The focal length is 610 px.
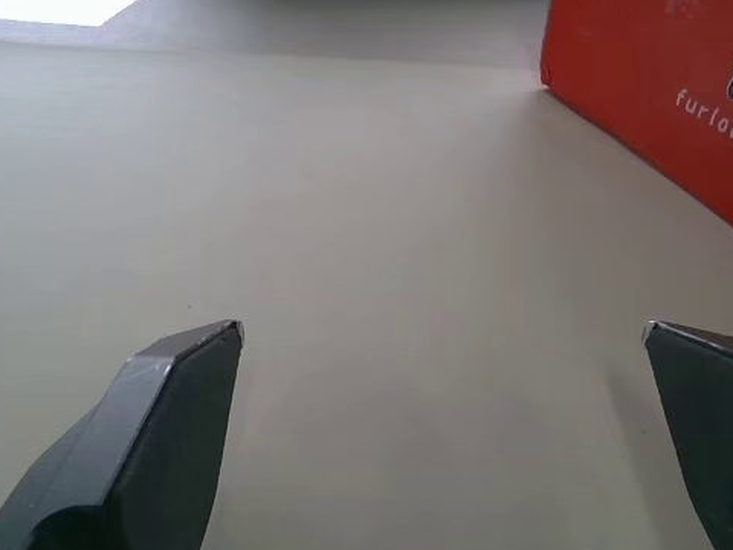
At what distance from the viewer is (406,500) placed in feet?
0.34

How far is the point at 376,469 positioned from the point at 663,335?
0.06 m

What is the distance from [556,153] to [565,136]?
0.01 metres

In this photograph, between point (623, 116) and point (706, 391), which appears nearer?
point (706, 391)

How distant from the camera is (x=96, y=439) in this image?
6.5 centimetres

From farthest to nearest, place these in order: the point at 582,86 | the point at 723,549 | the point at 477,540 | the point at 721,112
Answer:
the point at 582,86, the point at 721,112, the point at 477,540, the point at 723,549

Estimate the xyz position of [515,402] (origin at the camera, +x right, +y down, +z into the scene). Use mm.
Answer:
(31, 26, 122)

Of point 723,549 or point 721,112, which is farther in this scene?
point 721,112

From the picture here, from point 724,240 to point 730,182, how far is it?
1.8 cm

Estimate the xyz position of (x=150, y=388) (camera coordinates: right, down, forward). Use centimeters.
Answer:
(-2.5, 1.3, 7.1)

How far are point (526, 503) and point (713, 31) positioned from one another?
154 mm

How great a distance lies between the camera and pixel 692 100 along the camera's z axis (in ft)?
0.62

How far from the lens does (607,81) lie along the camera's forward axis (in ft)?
0.72

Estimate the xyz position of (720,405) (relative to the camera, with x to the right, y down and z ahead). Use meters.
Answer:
(0.048, 0.018, 0.078)

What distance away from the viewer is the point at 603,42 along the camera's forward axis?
218 millimetres

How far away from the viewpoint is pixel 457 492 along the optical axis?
10.6 cm

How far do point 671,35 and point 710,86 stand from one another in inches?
0.89

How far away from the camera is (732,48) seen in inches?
6.81

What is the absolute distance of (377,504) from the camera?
4.07 inches

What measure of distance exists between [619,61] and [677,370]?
0.516 ft

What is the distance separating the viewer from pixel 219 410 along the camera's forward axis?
0.09 meters

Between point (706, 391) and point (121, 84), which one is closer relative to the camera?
point (706, 391)

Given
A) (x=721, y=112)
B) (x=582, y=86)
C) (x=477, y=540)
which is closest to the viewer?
(x=477, y=540)
